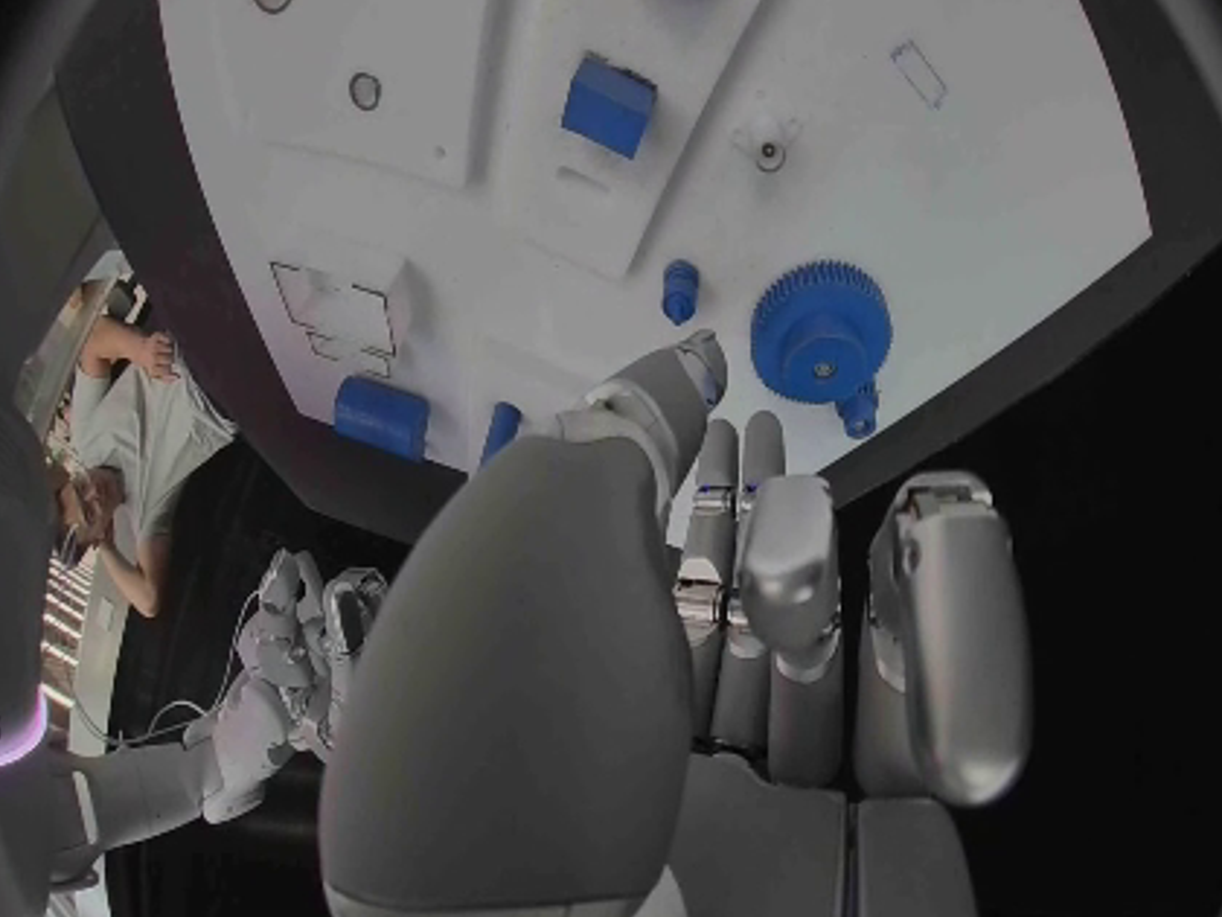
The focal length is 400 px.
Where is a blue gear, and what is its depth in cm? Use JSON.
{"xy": [821, 336], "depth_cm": 13.1}
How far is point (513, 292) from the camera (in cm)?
16.0
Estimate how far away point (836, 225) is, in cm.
11.2
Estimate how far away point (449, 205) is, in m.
0.126
